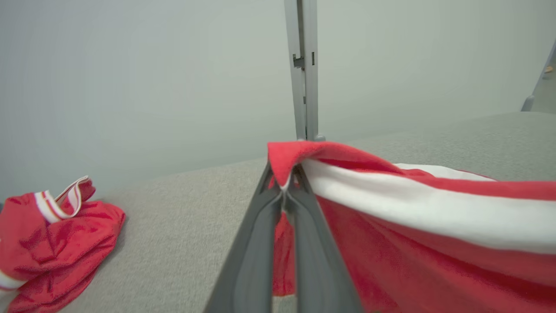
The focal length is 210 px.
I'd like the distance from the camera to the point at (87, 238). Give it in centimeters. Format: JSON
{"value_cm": 23.2}
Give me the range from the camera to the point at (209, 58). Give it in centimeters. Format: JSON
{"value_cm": 53.6}
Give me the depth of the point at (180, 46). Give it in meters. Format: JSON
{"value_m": 0.511}
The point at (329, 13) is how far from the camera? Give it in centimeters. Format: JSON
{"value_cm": 53.8}
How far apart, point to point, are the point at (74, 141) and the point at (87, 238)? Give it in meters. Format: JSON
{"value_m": 0.496}
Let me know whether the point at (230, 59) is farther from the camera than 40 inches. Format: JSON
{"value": false}
